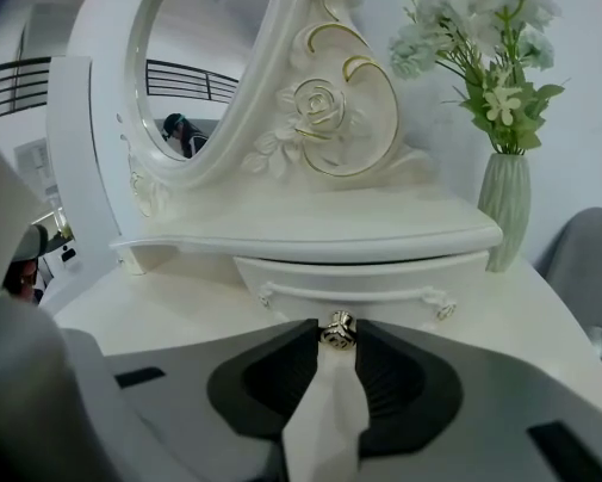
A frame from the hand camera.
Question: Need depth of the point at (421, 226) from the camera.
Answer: 0.083 m

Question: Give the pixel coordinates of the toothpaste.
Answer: I don't see any toothpaste in this image.

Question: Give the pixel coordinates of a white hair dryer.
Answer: I don't see a white hair dryer.

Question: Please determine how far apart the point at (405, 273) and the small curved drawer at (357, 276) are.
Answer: 0.028 m

